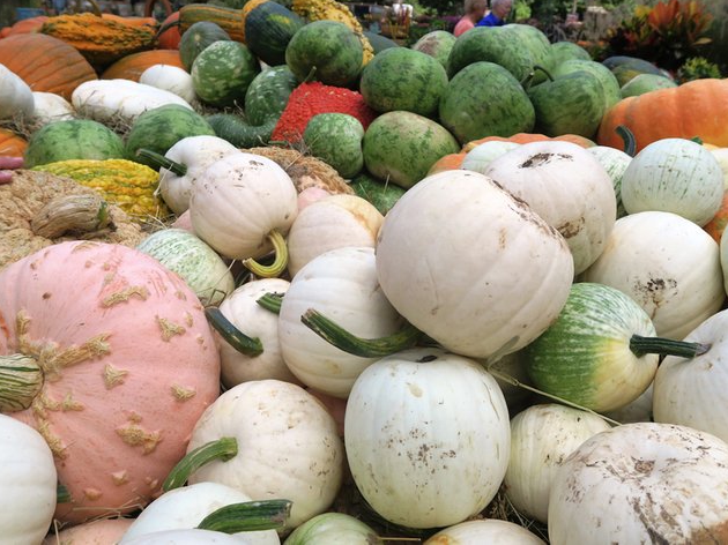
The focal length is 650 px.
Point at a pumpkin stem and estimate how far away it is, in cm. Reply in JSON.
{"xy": [358, 342], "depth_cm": 66.3}
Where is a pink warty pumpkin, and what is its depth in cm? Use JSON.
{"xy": [89, 366], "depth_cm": 70.7}
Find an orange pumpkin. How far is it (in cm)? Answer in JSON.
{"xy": [706, 116], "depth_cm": 142.8}
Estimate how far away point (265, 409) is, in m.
0.716
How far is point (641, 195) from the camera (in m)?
0.962
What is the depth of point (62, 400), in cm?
69.8
